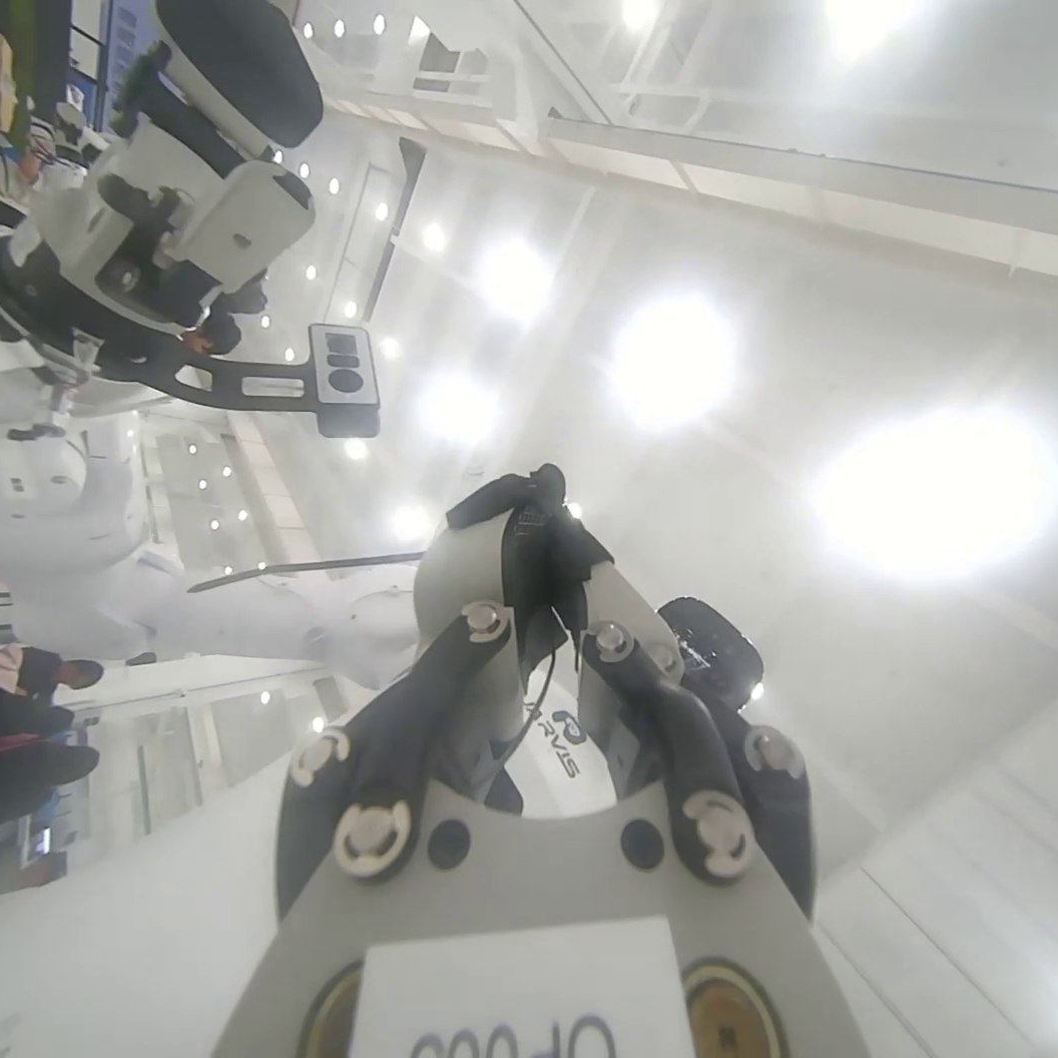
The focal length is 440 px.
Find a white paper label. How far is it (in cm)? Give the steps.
Location: (601, 990)
Edges: (362, 987), (681, 987)
Span in the image = 681 − 362 = 319 px
True span ≈ 3.6 cm
Depth = focal length × true span ÷ span in the image = 440 × 3.6 ÷ 319 = 5.0 cm
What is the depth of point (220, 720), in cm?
550.5
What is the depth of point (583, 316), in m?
4.43
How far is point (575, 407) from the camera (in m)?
4.46
